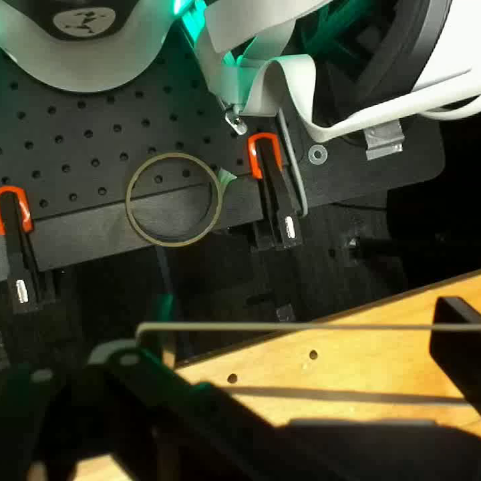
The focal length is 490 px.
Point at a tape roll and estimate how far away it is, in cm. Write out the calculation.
Position in the image: (170, 241)
Edge pixels: (125, 199), (222, 199)
Size in pixels = 222 − 125 = 97 px
Real size ≈ 8.7 cm
Depth = focal length × real size ÷ size in pixels = 490 × 8.7 ÷ 97 = 43.9 cm
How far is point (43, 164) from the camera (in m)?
0.424
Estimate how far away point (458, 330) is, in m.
0.143
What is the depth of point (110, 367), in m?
0.112
